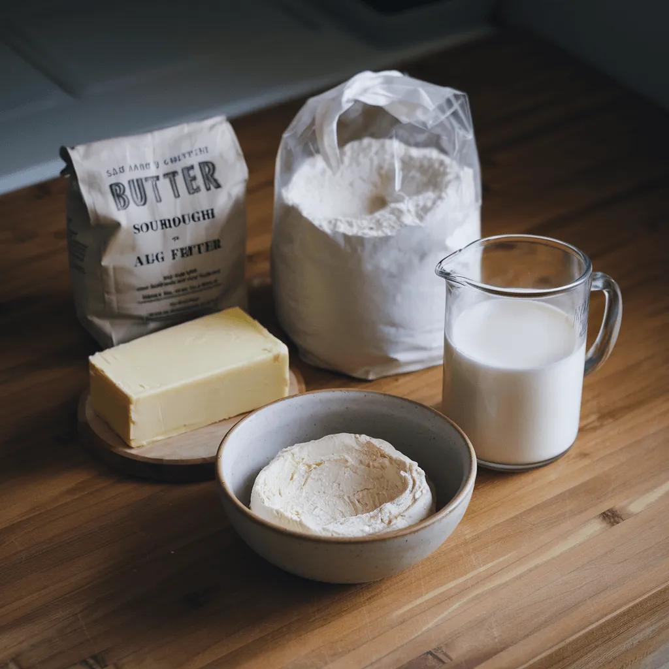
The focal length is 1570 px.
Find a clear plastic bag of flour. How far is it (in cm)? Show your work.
Position in the image: (373, 221)
Edge pixels: (346, 373), (397, 74)
Size in the image = sqrt((397 - 346)**2 + (373 - 74)**2) = 303 px
Actual size ~ 20.9 cm
Depth = focal length * actual size / size in the image = 1570 * 20.9 / 303 = 108.3 cm
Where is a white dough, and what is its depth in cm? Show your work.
Position in the image: (342, 488)
Edge pixels: (253, 488), (428, 488)
Size in the image = 428 - 253 = 175 px
Actual size ~ 10.4 cm
Depth = focal length * actual size / size in the image = 1570 * 10.4 / 175 = 93.3 cm
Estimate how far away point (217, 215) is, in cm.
109.0
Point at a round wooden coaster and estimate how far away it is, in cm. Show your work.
Position in the image: (163, 451)
Edge pixels: (91, 451), (304, 391)
Size in the image = sqrt((304 - 91)**2 + (451 - 391)**2) = 221 px
Actual size ~ 14.2 cm
Depth = focal length * actual size / size in the image = 1570 * 14.2 / 221 = 100.9 cm
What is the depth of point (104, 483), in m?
1.008
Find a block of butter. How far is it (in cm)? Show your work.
Position in the image: (188, 377)
Edge pixels: (91, 400), (287, 351)
Size in the image = sqrt((287 - 91)**2 + (400 - 351)**2) = 202 px
Actual size ~ 13.1 cm
Depth = focal length * actual size / size in the image = 1570 * 13.1 / 202 = 101.8 cm
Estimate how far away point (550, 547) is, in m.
0.953
